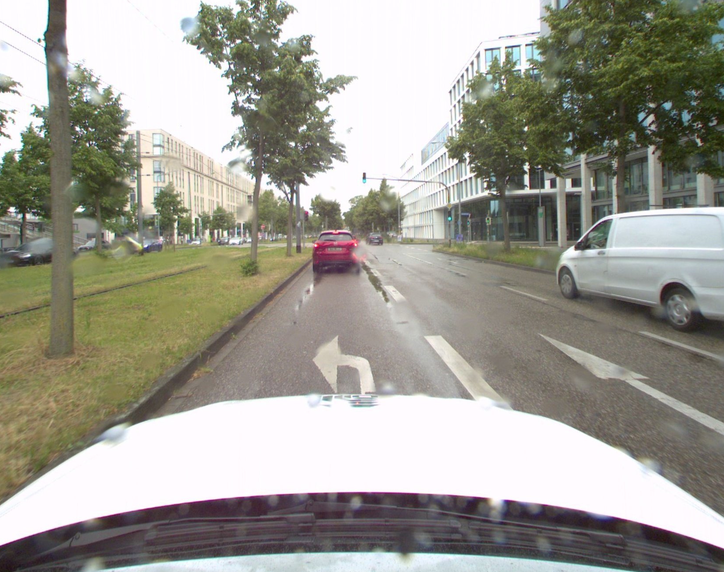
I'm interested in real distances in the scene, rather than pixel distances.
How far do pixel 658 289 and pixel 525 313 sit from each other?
2.03m

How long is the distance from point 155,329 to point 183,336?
23.2 inches

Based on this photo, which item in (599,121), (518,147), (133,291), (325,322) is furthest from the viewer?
(518,147)

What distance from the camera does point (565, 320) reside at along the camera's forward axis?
7379 millimetres

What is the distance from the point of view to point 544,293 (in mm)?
10649

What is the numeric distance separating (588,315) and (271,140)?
11.0 m

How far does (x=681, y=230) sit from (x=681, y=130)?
32.2 ft

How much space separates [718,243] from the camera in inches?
239

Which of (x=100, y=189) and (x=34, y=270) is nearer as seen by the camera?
(x=34, y=270)

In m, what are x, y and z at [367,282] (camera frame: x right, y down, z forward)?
(0.12, -0.13, 13.06)

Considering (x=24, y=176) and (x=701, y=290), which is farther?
(x=24, y=176)

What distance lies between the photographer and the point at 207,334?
574 centimetres

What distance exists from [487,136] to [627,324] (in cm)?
1700

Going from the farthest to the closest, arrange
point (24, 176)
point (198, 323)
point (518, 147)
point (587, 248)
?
point (24, 176), point (518, 147), point (587, 248), point (198, 323)

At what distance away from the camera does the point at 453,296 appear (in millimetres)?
10131

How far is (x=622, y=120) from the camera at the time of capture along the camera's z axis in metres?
14.3

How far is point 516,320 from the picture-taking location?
7472mm

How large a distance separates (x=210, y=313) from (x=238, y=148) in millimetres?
9200

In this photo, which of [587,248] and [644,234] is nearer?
[644,234]

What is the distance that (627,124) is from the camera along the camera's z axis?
13800 mm

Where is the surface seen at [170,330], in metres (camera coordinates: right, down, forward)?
(-2.73, 0.61, 6.01)

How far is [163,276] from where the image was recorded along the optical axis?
1499cm

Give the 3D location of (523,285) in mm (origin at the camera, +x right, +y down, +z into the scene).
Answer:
(4402, -48, 12139)
